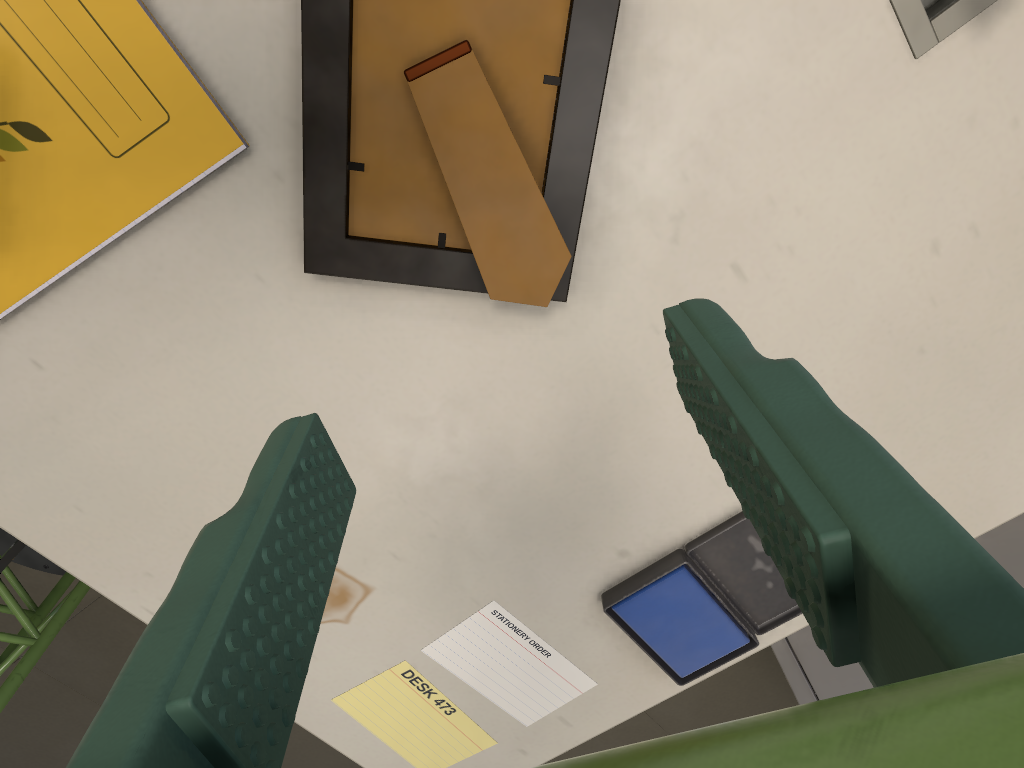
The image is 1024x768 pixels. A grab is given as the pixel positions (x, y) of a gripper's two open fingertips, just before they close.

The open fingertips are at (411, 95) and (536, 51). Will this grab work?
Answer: No

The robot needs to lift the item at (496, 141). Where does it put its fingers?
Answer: [[435, 211], [552, 159]]

